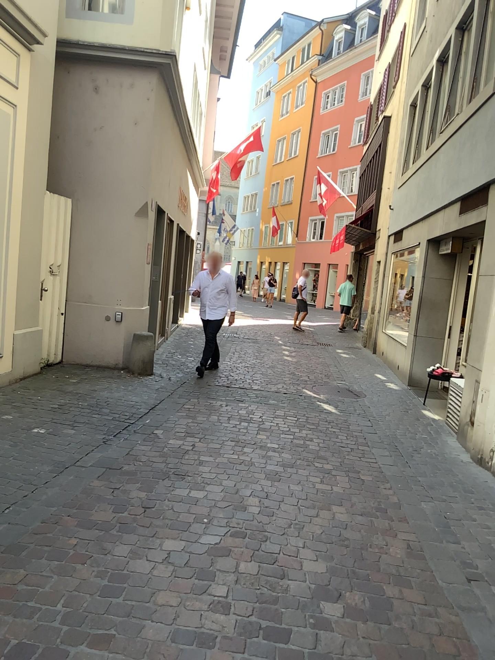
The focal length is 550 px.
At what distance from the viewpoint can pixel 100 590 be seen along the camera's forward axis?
92.8 inches

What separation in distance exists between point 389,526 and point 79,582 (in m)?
1.85

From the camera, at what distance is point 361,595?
253cm

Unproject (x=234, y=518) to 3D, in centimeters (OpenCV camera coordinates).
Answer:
(-8, 110, 318)

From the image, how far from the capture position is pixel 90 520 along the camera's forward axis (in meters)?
3.00

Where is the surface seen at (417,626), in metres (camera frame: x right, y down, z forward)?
(0.72, 1.28, 2.35)

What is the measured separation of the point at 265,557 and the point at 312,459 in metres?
1.74

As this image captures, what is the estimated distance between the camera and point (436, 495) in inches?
156

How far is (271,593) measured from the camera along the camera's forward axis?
246cm

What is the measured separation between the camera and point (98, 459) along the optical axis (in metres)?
3.97

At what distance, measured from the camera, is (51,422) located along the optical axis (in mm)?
4668

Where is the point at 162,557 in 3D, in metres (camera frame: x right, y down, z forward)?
(-0.42, 1.11, 2.67)

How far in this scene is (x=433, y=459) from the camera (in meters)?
4.82

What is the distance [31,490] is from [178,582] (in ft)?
4.47

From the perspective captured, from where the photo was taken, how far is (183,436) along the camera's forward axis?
4695mm
